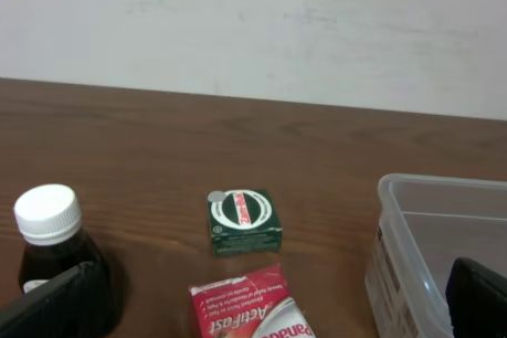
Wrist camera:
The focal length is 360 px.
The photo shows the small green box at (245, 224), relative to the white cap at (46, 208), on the right.
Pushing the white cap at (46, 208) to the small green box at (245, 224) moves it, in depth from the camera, farther
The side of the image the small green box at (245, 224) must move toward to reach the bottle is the left.
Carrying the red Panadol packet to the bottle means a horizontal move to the left in the frame.
